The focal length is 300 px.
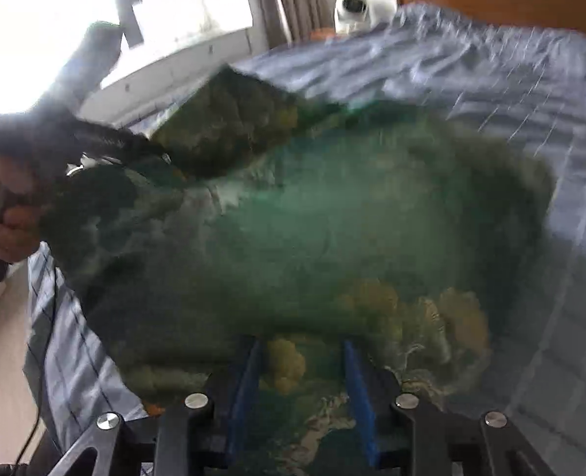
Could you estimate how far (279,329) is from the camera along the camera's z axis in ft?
0.373

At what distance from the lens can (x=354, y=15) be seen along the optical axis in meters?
1.610

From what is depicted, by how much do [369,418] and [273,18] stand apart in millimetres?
2505

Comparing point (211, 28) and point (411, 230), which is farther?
point (211, 28)

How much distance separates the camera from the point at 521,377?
13.2 centimetres

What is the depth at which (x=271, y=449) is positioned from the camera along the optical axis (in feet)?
0.308

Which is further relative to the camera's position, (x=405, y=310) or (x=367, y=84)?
(x=367, y=84)

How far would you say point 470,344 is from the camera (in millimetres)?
112

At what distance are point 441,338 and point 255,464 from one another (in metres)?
0.091

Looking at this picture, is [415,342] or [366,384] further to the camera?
[415,342]

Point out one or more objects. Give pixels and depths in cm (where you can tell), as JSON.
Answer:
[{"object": "small white fan", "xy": [353, 7], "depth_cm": 157.9}, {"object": "cloth", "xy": [331, 229]}]

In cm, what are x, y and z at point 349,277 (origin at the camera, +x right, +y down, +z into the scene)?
(2.3, 1.6, 11.9)

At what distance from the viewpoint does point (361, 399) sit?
7.5 centimetres

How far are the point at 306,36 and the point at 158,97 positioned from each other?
120.6 centimetres

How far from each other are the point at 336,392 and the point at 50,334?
31.9cm

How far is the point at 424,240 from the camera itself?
0.125 meters

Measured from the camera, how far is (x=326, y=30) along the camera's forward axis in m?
1.891

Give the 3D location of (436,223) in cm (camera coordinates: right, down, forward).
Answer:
(6.6, -0.8, 13.0)
